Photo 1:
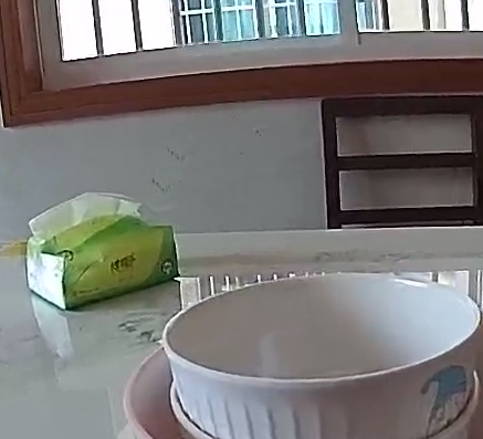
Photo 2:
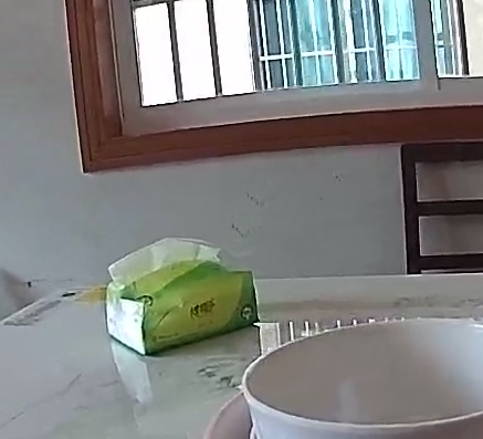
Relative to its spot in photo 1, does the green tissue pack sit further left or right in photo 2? right
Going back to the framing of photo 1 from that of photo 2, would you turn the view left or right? right
